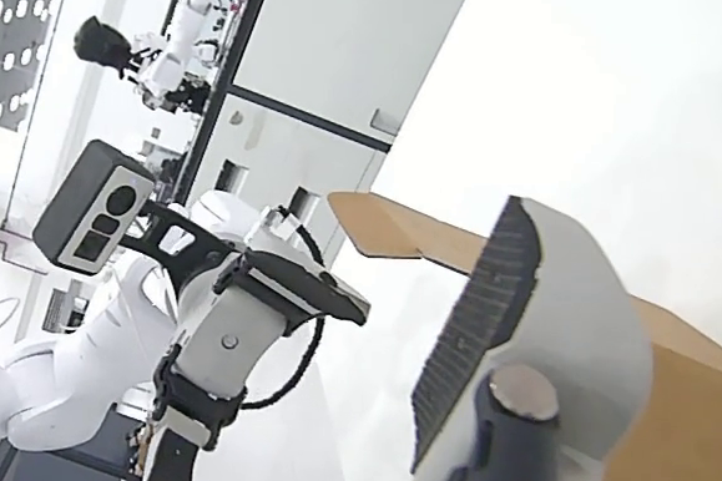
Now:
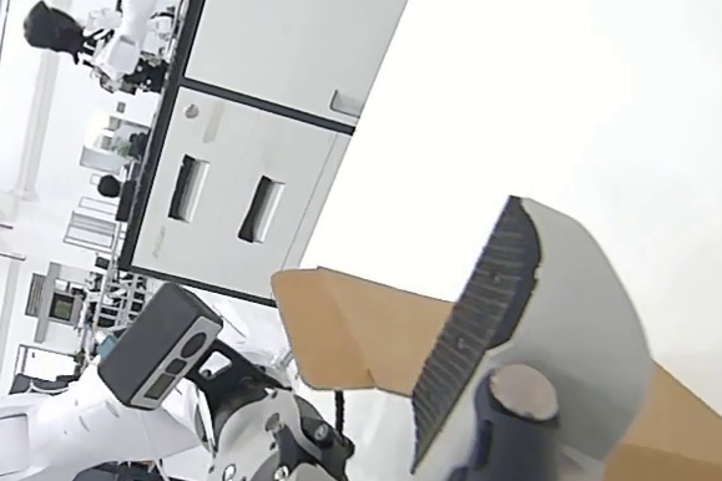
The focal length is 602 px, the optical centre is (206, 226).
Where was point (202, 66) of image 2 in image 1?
[249, 78]
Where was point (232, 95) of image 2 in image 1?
[276, 105]
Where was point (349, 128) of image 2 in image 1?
[386, 146]
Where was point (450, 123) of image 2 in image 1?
[489, 126]
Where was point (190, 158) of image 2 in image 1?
[230, 164]
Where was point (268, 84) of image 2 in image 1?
[312, 98]
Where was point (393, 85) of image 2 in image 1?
[434, 96]
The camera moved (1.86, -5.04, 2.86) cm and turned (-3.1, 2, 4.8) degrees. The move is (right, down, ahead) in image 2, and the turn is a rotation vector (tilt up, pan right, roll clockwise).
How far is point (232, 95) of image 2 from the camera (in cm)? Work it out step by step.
In image 1: (276, 105)
Lens distortion: small
Without the rotation = (276, 105) rotated by (3.1, -2, -4.8) degrees = (244, 67)
Shift in y = 67 - 95 = -28 px
Pixels from centre = 67 - 226 = -159 px
Depth = (focal length × move down - pixels from centre × move ahead) / shift = (602 × (-5.04) - (-159) × 2.86) / (-28) = (-3034.08 - (-454.74)) / (-28) = -2579.34 / (-28) = 92.1 cm
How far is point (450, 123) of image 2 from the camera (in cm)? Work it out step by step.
In image 1: (489, 126)
Lens distortion: too large to triangulate
Depth ≈ 49.0 cm
